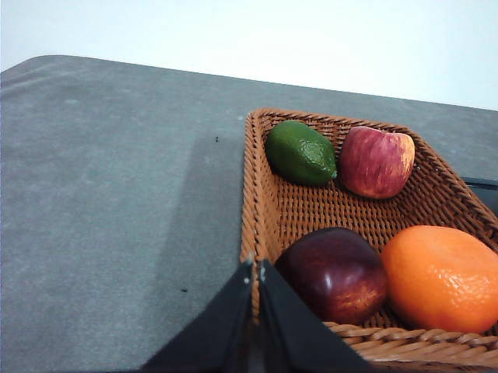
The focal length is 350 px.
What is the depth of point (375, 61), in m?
0.698
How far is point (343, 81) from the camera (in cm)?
72.2
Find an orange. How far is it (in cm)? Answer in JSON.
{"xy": [440, 278], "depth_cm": 20.8}
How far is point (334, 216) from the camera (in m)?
0.341
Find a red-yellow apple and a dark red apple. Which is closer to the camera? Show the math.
Red-yellow apple: pixel (376, 162), depth ≈ 33.3 cm
Dark red apple: pixel (334, 275), depth ≈ 19.7 cm
Compare the depths: 19.7 < 33.3
Closer to the camera: dark red apple
